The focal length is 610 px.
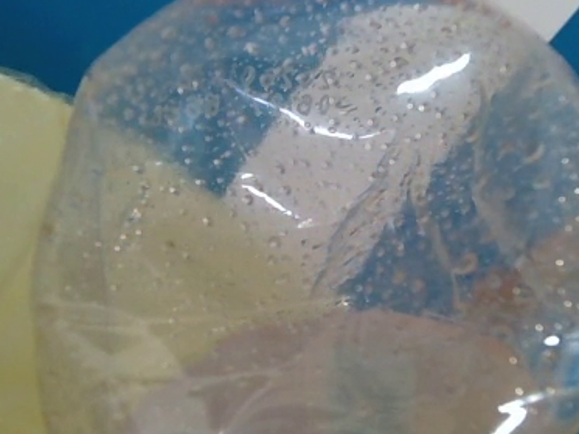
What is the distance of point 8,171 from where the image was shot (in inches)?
8.12

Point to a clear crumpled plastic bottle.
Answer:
(345, 256)

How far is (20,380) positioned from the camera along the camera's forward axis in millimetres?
239

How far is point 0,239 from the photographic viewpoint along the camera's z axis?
217 millimetres

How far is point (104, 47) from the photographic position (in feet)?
0.804

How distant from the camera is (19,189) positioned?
210 mm

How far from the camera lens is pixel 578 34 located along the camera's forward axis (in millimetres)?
332

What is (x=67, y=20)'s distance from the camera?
0.233 meters

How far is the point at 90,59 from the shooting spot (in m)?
0.247

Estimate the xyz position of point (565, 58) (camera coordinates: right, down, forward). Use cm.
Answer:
(15.8, -9.1, 34.2)
